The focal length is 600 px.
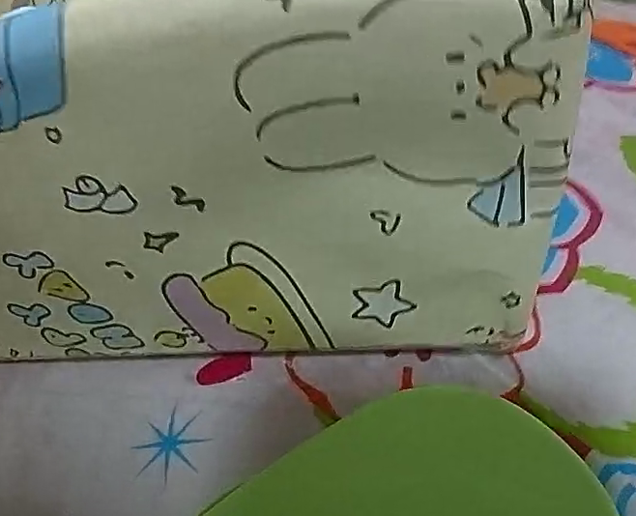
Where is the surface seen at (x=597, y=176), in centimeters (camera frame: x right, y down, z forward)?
(9.7, -3.2, 19.3)

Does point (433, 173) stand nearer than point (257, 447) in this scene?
Yes

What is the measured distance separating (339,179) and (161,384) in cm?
7.9

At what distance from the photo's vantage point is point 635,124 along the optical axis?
0.711 ft

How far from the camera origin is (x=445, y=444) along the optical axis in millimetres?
113

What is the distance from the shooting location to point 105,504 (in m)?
0.127

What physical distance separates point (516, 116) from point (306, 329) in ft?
0.222

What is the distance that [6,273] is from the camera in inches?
4.91

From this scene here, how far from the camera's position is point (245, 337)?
0.140m

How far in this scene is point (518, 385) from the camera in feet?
0.448

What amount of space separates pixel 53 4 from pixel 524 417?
11.9 centimetres

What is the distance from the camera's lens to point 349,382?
143mm

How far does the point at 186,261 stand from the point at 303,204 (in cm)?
2.9

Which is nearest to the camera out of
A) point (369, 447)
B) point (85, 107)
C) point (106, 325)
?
point (85, 107)

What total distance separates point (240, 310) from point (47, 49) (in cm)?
7.1

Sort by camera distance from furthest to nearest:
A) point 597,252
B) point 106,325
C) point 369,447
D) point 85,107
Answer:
point 597,252 → point 106,325 → point 369,447 → point 85,107

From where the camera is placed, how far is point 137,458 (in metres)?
0.135

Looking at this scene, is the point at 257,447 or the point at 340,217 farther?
the point at 257,447

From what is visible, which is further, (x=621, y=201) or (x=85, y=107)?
(x=621, y=201)

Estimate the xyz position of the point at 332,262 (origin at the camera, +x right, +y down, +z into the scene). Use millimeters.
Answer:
(3, 1, 119)

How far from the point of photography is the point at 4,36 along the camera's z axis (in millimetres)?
85

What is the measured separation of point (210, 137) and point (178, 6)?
24 mm

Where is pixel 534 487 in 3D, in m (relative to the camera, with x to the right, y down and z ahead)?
(0.042, 0.044, 0.103)
